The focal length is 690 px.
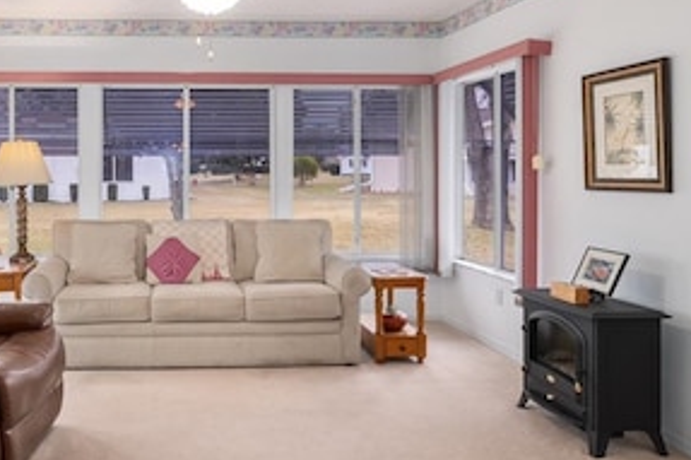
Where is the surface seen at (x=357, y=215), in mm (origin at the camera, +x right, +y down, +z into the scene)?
(54, -141, 6226)

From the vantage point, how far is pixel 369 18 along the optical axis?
5.80 metres

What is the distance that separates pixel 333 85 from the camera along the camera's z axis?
233 inches

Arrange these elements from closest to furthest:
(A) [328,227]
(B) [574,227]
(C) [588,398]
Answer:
(C) [588,398] → (B) [574,227] → (A) [328,227]

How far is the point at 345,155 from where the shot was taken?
6167 millimetres

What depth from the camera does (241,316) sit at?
4.56 meters

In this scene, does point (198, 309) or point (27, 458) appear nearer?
point (27, 458)

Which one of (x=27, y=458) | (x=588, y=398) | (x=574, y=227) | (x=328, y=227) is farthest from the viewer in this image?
(x=328, y=227)

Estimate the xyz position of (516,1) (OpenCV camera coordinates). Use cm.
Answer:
(111, -157, 491)

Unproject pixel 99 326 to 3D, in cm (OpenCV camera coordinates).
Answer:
(-163, 64, 436)

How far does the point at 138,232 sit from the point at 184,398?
1.53 meters

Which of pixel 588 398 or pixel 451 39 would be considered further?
pixel 451 39

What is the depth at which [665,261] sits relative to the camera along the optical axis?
374 centimetres

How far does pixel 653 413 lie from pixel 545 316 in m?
0.61

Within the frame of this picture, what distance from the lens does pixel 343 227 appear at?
20.3 ft

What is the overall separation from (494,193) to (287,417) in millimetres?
2644

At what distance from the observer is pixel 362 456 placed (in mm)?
3304

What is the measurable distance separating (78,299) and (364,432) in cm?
203

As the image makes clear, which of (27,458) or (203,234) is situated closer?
(27,458)

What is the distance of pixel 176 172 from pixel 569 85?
123 inches

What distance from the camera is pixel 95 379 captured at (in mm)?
4149

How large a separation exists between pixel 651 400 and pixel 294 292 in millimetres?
2037

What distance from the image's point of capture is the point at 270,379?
438 cm
